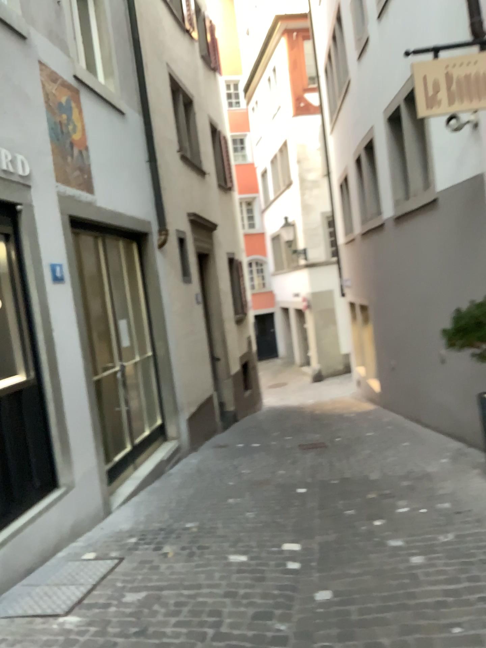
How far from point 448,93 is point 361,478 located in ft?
10.4

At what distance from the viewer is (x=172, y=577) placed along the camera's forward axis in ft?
10.2

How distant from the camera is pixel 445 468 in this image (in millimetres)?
4719

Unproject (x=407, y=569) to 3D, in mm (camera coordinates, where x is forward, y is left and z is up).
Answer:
(2869, -875, -1334)

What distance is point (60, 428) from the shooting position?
398 centimetres

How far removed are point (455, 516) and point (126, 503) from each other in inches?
106

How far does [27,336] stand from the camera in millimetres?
3871

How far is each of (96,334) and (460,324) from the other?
303 cm

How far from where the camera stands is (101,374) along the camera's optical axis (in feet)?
15.4

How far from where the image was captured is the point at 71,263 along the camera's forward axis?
173 inches

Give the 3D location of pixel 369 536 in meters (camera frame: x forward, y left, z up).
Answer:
(3.40, -0.80, -1.37)

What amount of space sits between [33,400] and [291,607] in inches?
85.7

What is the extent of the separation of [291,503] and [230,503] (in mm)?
502

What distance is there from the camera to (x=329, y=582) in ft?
9.34

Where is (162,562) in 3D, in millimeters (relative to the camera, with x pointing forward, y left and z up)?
(3334, 490, -1504)

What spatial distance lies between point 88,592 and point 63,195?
9.60 feet

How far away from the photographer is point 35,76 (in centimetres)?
402

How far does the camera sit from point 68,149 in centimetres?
455
